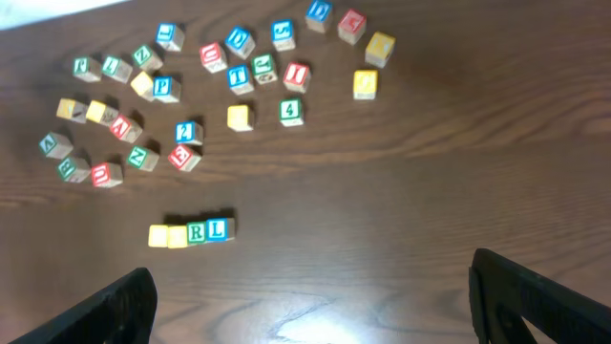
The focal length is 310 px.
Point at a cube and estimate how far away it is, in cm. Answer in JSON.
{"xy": [380, 47], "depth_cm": 43.2}
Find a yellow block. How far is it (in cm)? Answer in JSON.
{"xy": [158, 229], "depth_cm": 45.4}
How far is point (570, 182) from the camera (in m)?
0.394
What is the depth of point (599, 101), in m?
0.402
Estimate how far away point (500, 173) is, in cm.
41.1
